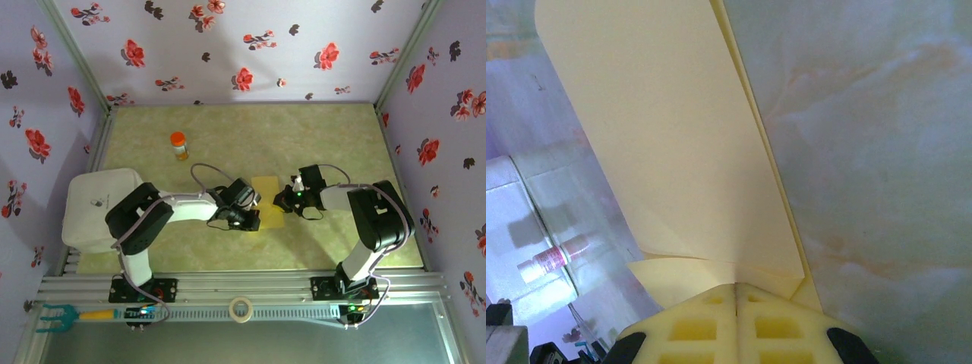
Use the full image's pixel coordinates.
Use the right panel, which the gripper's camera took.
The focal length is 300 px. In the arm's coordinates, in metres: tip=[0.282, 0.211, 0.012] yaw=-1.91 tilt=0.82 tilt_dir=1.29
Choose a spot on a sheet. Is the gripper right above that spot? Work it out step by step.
Sheet: pixel (661, 136)
Where the gripper would land: (742, 293)
Error right in the picture: about -0.032 m
Error up in the picture: about 0.046 m
Picture right, in the arm's axes = (cos(yaw), sin(yaw)) = (cos(-1.91), sin(-1.91)) = (-0.333, -0.943)
Picture up, in the arm's axes = (-sin(yaw), cos(yaw)) = (0.943, -0.333)
Move = error right * picture right + error up * picture up = -0.032 * (-0.333, -0.943) + 0.046 * (0.943, -0.333) = (0.054, 0.015) m
Goal = tip + move = (0.282, 0.211) + (0.054, 0.015) = (0.336, 0.226) m
Distance to move = sqrt(0.054^2 + 0.015^2) = 0.056 m
Lined up (within 0.02 m)? 0.056 >= 0.02, so no
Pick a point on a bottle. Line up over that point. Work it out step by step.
Bottle: pixel (550, 260)
Where the gripper would land: (742, 293)
Error right in the picture: about -0.327 m
Error up in the picture: about -0.180 m, after correcting for the viewing angle (in raw pixels, the point is above the landing spot)
Picture right, in the arm's axes = (cos(yaw), sin(yaw)) = (cos(-1.91), sin(-1.91)) = (-0.333, -0.943)
Picture up, in the arm's axes = (-sin(yaw), cos(yaw)) = (0.943, -0.333)
Move = error right * picture right + error up * picture up = -0.327 * (-0.333, -0.943) + (-0.180) * (0.943, -0.333) = (-0.061, 0.368) m
Goal = tip + move = (0.282, 0.211) + (-0.061, 0.368) = (0.221, 0.579) m
Distance to move = sqrt((-0.061)^2 + 0.368^2) = 0.373 m
Lined up before moving (within 0.02 m)? 0.373 >= 0.02, so no
